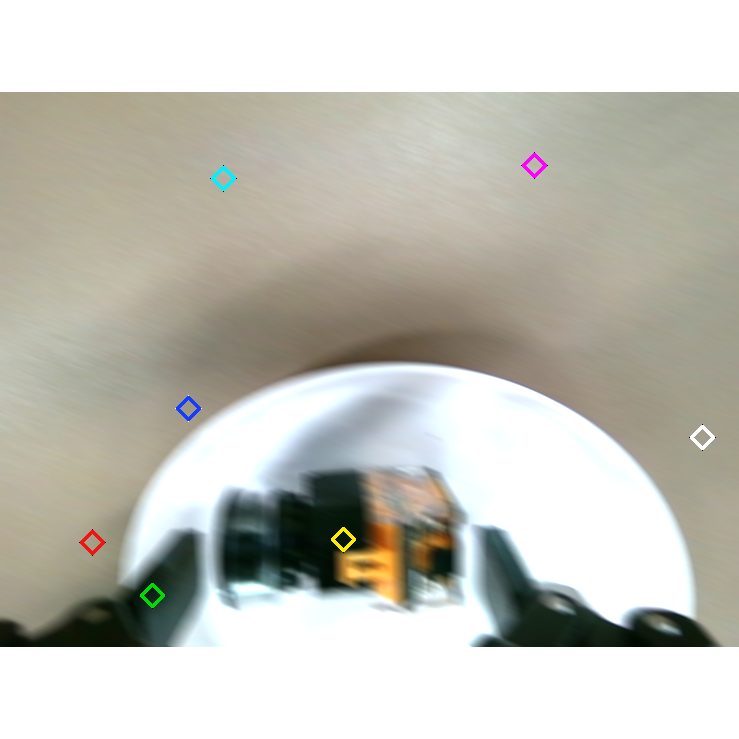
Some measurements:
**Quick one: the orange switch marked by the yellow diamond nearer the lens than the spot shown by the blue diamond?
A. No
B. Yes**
B

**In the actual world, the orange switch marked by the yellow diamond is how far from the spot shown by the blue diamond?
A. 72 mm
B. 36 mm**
A

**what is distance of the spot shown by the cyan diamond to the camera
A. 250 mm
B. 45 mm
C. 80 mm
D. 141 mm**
D

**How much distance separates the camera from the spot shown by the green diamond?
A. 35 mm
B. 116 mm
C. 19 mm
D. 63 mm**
B

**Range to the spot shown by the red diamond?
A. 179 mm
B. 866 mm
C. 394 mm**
A

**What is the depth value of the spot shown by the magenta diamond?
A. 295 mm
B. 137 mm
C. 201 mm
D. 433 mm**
B

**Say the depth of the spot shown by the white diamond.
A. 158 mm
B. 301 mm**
A

